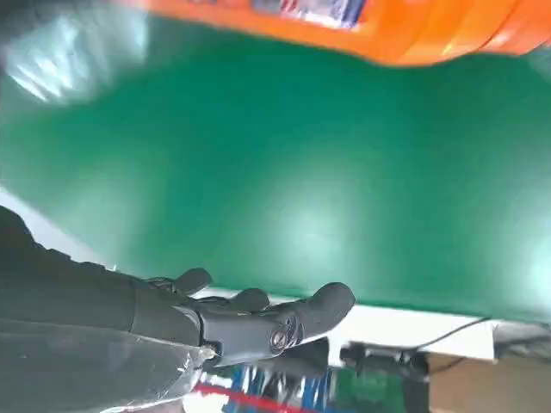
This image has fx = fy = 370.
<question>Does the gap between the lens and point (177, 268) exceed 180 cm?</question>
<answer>No</answer>
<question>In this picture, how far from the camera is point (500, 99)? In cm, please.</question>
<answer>25.7 cm</answer>
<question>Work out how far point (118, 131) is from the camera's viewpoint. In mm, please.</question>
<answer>365 mm</answer>
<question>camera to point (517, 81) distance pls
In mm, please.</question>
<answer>243 mm</answer>
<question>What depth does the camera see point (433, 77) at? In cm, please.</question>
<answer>25.1 cm</answer>
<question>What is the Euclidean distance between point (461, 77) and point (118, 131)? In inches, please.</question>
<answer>11.9 in</answer>
